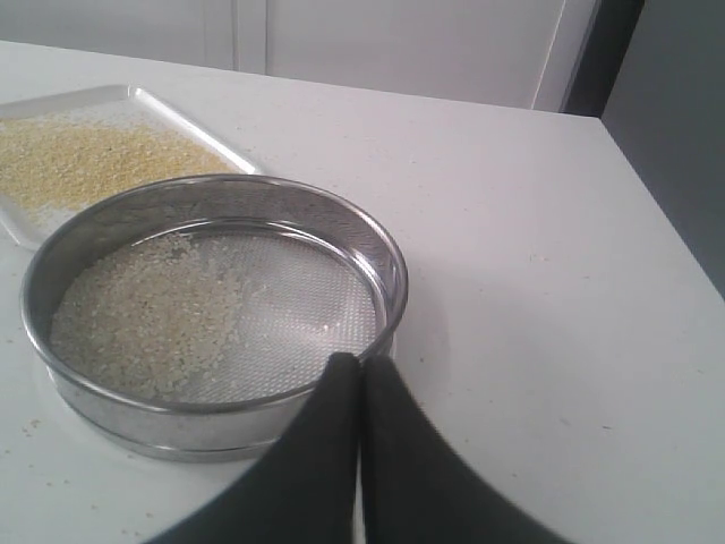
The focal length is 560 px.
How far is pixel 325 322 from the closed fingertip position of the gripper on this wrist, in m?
0.245

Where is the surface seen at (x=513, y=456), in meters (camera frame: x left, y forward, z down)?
(-0.081, 0.301, 0.110)

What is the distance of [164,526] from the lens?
253 millimetres

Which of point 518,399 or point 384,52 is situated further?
point 384,52

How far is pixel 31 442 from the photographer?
0.905 feet

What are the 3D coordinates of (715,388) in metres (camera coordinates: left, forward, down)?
(-0.225, 0.358, 0.087)

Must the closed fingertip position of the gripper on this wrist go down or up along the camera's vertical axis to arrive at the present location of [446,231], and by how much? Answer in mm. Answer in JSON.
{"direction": "up", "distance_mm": 48}

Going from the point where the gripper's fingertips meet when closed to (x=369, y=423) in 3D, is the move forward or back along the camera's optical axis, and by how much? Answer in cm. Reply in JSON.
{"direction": "back", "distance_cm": 3.0}

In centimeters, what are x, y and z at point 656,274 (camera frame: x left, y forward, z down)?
(-23.6, 45.1, 1.9)

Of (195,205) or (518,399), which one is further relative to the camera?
(195,205)

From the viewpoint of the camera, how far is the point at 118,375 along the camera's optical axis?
0.313 m

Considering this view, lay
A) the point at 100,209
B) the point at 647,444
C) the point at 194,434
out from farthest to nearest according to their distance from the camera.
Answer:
the point at 100,209 → the point at 647,444 → the point at 194,434

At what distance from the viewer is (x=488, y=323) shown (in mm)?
381

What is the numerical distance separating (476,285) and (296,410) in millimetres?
189

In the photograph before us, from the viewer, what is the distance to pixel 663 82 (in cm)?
70.3

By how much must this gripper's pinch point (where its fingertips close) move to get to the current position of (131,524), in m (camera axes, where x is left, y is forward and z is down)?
(0.102, 0.131, 0.090)

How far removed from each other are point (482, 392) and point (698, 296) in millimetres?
219

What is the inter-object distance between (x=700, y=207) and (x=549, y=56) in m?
0.484

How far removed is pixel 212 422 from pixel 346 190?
0.910ft

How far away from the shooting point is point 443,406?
1.054ft

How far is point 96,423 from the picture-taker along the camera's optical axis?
0.931 feet

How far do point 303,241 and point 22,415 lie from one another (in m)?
0.212

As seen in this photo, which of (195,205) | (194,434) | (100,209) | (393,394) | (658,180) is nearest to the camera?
(393,394)

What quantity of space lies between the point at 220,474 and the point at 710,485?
25.7 centimetres

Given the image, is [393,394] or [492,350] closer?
[393,394]

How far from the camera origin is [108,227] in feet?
1.210

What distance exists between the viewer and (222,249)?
411 millimetres
